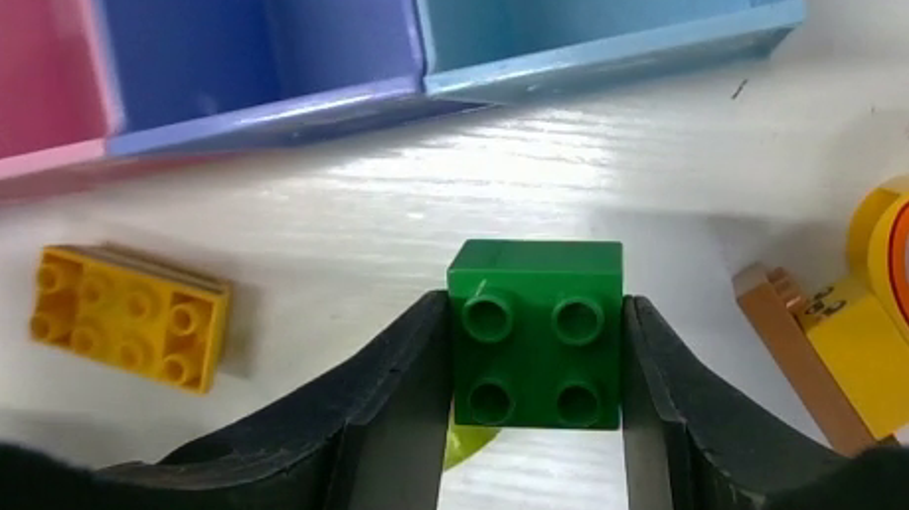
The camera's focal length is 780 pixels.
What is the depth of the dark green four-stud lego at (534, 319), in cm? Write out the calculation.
Real size: about 3.4 cm
Edge pixels: (532, 425), (536, 241)
Apparent size = sqrt((536 - 532)^2 + (425 - 241)^2) = 184 px
Distance from the camera = focal length * real size / apparent size = 780 * 3.4 / 184 = 14.4 cm
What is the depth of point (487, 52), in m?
0.194
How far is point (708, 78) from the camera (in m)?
0.217
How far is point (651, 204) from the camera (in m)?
0.223
